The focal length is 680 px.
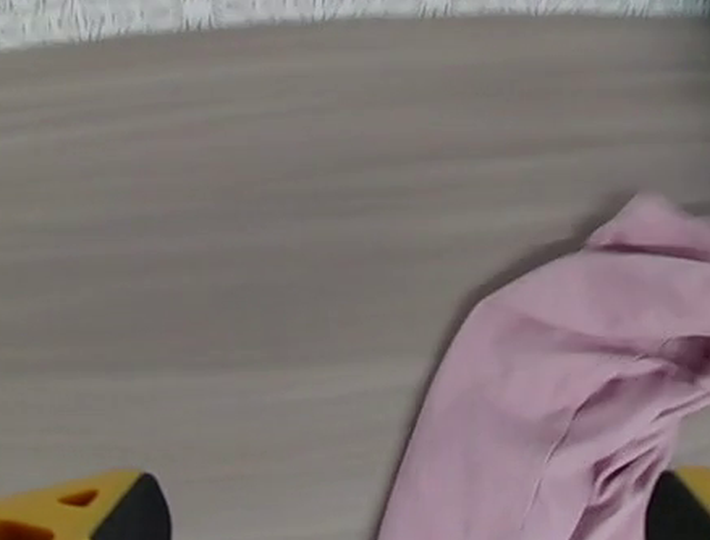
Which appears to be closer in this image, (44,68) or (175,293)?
(175,293)

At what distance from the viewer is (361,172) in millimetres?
546

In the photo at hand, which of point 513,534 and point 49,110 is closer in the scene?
point 513,534

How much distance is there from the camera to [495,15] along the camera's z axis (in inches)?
26.25

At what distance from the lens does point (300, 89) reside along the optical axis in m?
0.589

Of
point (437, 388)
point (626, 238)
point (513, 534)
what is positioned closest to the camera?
point (513, 534)

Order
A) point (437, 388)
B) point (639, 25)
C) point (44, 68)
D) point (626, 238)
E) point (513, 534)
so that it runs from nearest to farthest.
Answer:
point (513, 534)
point (437, 388)
point (626, 238)
point (44, 68)
point (639, 25)

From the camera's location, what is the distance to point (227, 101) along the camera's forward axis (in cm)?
57.5

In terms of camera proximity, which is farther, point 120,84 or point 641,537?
point 120,84

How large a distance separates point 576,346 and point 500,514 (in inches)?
5.51

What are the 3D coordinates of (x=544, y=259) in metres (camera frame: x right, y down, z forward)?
(0.147, -0.007, 0.517)

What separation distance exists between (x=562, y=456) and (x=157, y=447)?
269 mm

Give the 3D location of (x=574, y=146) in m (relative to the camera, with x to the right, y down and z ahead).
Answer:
(0.197, -0.109, 0.581)

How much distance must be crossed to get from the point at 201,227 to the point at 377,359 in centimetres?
16.7

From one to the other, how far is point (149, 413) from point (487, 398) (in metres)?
0.229

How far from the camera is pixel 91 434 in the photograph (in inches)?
16.59

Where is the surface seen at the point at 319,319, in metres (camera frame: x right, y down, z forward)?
(-0.025, 0.035, 0.479)

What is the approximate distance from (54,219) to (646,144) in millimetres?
527

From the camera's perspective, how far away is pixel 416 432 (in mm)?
441

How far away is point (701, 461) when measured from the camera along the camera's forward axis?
435 mm

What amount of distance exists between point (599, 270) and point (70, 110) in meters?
0.471

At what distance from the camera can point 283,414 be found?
0.442m

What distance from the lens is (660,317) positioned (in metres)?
0.482
